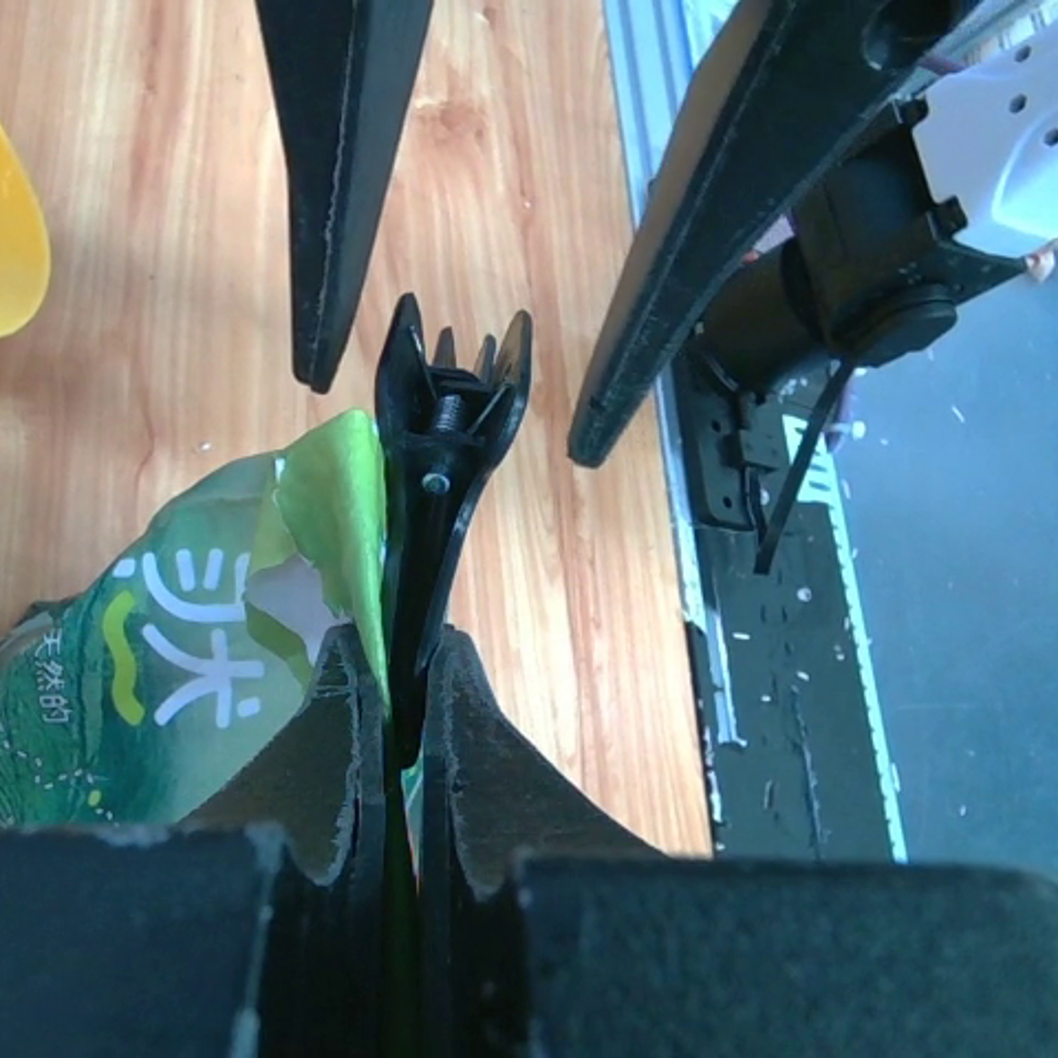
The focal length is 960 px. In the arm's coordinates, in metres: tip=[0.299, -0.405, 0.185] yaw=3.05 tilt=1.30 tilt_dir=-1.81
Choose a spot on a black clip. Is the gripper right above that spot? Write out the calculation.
Black clip: pixel (452, 408)
Going straight down, the gripper lands at: (138, 775)
Gap right in the picture ≈ 0.000 m
Gap up in the picture ≈ 0.036 m
Picture right, in the arm's axes = (cos(yaw), sin(yaw)) = (cos(3.05), sin(3.05)) = (-0.996, 0.091)
Picture up, in the arm's axes = (-sin(yaw), cos(yaw)) = (-0.091, -0.996)
Move = gap right · picture right + gap up · picture up = 0.000 · (-0.996, 0.091) + 0.036 · (-0.091, -0.996) = (-0.003, -0.036) m
Target = tip + move = (0.299, -0.405) + (-0.003, -0.036) = (0.296, -0.441) m
Length of the move = √((-0.003)² + (-0.036)²) = 0.036 m
Lined up (within 0.02 m)? 0.036 ≥ 0.02, so no
